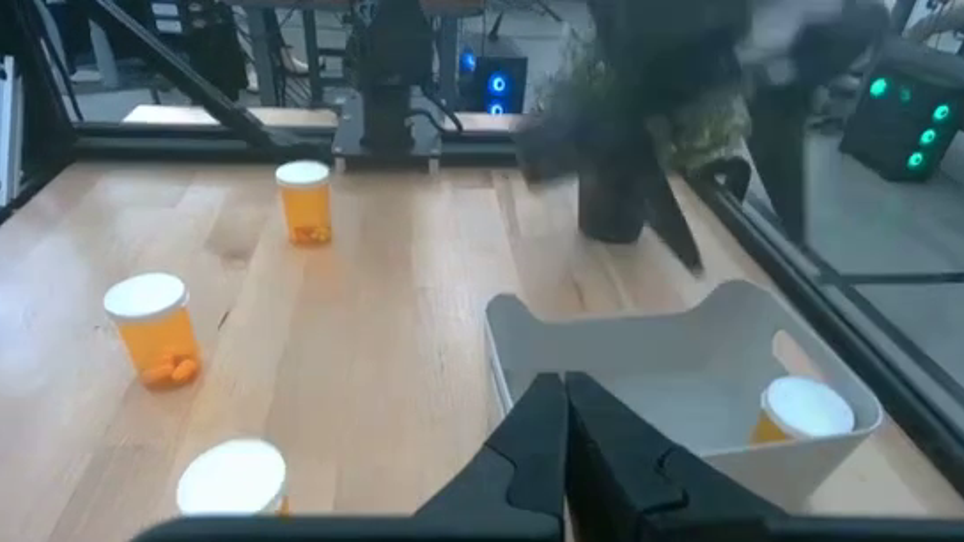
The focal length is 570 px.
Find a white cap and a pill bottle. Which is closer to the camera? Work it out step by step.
White cap: pixel (231, 484), depth ≈ 25.1 cm
Pill bottle: pixel (144, 300), depth ≈ 35.0 cm
Compare the depths: 25.1 < 35.0
Closer to the camera: white cap
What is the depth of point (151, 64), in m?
0.58
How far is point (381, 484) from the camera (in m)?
0.33
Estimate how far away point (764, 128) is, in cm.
28.8
